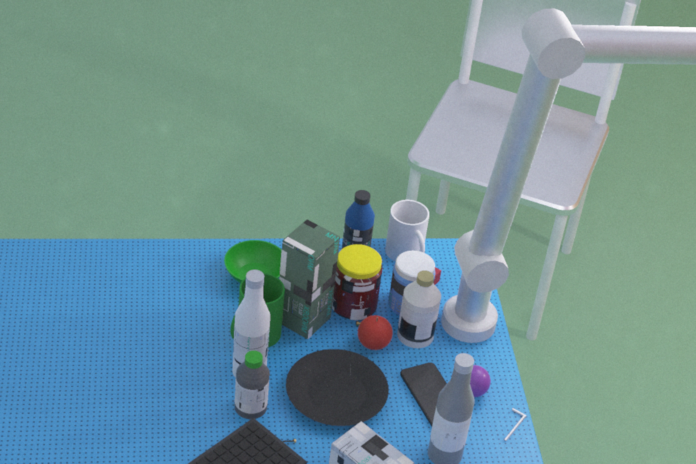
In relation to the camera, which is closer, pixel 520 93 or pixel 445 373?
pixel 520 93

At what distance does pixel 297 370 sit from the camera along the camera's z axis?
241.0 centimetres

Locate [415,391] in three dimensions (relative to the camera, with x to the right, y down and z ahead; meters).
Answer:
(0.120, 0.283, 2.406)

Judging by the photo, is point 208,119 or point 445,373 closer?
point 445,373

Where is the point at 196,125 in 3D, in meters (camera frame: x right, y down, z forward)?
(-0.463, -0.325, 4.164)

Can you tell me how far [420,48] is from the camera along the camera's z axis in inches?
181.20

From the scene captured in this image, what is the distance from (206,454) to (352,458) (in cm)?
24.6

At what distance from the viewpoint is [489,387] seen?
2401mm

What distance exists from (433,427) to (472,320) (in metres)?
0.306

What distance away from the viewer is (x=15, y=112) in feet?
13.565

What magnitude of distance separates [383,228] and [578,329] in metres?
0.630

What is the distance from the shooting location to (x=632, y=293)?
376.4 cm

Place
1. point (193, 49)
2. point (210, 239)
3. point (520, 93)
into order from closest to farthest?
point (520, 93) → point (210, 239) → point (193, 49)

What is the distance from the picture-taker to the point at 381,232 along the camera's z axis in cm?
386.5

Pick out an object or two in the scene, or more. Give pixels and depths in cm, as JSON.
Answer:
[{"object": "bottle", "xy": [359, 221], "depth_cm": 257.5}]

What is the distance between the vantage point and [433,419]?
2261 mm

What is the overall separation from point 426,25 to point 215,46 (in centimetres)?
75.1

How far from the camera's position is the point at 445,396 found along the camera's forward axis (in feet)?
7.235
